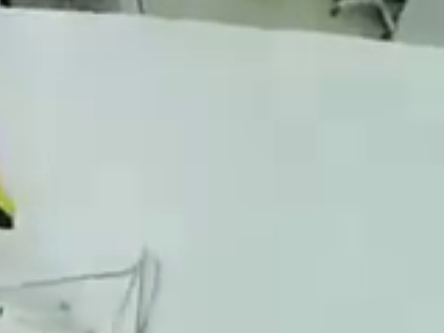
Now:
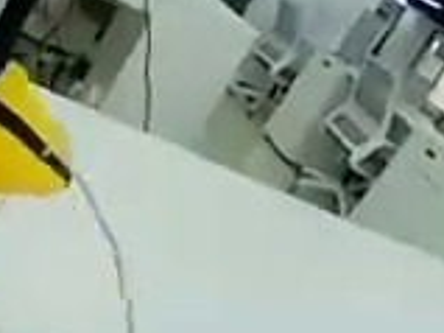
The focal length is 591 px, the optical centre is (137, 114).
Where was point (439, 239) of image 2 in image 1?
out of view
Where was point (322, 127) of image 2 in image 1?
out of view
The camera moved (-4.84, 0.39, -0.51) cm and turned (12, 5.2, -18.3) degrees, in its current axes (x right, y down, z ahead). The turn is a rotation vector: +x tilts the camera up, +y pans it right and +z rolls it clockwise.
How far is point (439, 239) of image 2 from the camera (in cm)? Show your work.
Same point in image 1: out of view, so can't triangulate
Depth ≈ 244.2 cm
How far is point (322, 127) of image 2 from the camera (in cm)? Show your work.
Same point in image 1: out of view, so can't triangulate
Depth ≈ 359.2 cm
